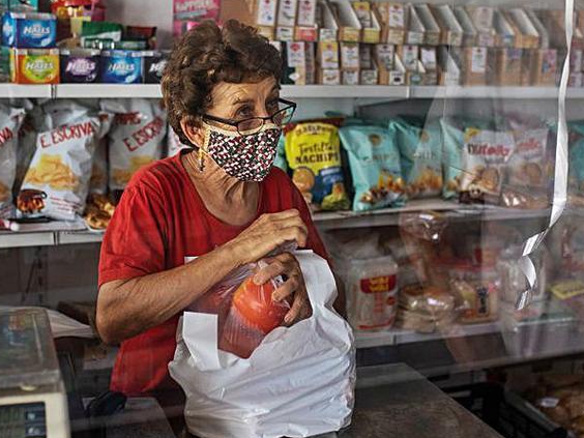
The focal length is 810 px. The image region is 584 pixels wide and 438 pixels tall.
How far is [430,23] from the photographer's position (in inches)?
108

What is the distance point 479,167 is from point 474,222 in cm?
83

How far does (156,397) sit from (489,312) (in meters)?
1.62

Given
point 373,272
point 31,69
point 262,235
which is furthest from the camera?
point 373,272

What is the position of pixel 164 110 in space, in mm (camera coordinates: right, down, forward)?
(-396, -336, 2495)

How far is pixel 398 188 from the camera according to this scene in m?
2.66

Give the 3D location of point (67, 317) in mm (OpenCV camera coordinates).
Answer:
(-563, 247, 2020)

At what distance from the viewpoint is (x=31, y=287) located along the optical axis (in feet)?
8.06

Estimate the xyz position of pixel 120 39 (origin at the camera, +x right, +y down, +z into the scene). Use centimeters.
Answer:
(-49, -51, 229)

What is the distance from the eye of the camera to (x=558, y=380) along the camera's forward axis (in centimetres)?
278

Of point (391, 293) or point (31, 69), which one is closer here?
point (31, 69)

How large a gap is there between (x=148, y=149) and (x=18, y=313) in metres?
1.56

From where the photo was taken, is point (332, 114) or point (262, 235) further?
point (332, 114)

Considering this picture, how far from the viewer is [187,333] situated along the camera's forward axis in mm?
1102

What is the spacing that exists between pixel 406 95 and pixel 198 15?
725mm

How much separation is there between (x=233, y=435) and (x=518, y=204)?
862mm

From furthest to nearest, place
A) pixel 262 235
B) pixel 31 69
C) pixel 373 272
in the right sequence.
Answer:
pixel 373 272 → pixel 31 69 → pixel 262 235

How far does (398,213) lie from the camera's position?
8.72 feet

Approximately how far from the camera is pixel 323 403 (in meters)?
1.14

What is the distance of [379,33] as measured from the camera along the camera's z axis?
2662 mm

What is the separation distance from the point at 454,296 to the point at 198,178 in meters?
1.37

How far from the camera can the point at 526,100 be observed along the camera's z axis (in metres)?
1.50

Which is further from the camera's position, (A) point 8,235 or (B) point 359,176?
(B) point 359,176
